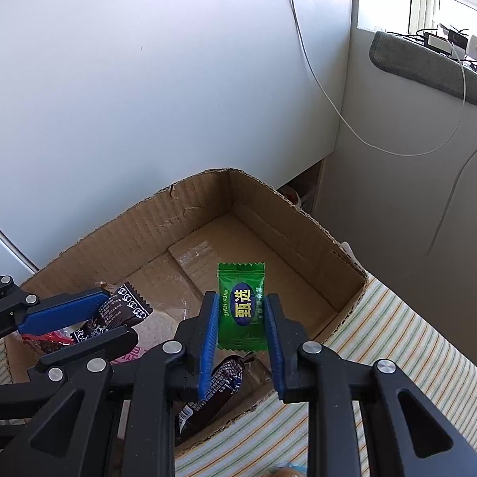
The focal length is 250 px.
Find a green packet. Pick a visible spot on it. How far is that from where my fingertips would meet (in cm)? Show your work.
Where the fingertips would meet: pixel (240, 305), depth: about 12.9 cm
Green packet: pixel (240, 280), depth: about 12.4 cm
Forward = object depth - fingertip depth = 12.4 - 12.9 = -0.5 cm
Right of the fingertips: about 0.0 cm
Down from the fingertips: about -1.5 cm
Total distance = sqrt(forward^2 + right^2 + down^2) = sqrt((-0.5)^2 + 0.0^2 + (-1.5)^2) = 1.6 cm
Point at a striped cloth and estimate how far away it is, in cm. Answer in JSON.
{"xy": [383, 327], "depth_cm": 17.7}
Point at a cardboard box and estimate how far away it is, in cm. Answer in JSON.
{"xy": [168, 243], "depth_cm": 23.6}
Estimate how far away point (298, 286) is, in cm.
20.8
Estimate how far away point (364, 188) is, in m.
0.525
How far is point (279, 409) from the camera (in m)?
0.148
